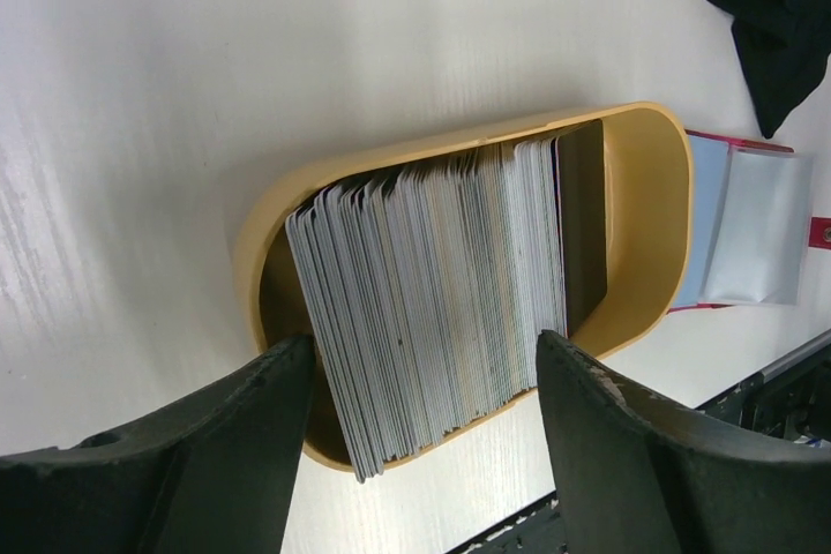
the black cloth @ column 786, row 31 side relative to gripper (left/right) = right
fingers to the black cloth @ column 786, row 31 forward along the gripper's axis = 19.1 cm
